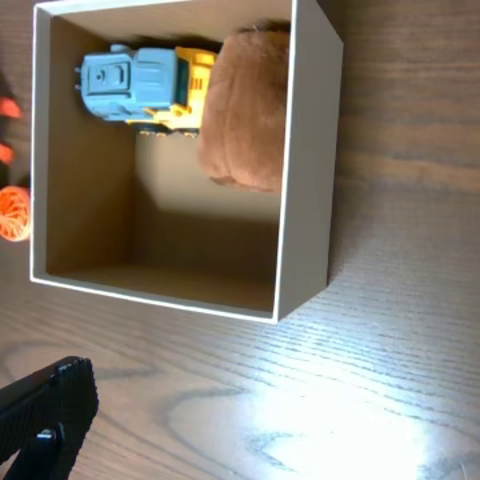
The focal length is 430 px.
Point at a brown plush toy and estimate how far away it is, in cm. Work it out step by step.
Position in the image: (243, 124)
Edge pixels: (239, 187), (248, 32)
Apparent size = √((248 - 239)² + (187 - 32)²) = 155 px
Physical size ≈ 9.7 cm
Depth = focal length · physical size / apparent size = 430 · 9.7 / 155 = 26.9 cm
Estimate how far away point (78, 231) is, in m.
0.332
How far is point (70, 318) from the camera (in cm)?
42.7
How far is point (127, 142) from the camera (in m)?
0.374
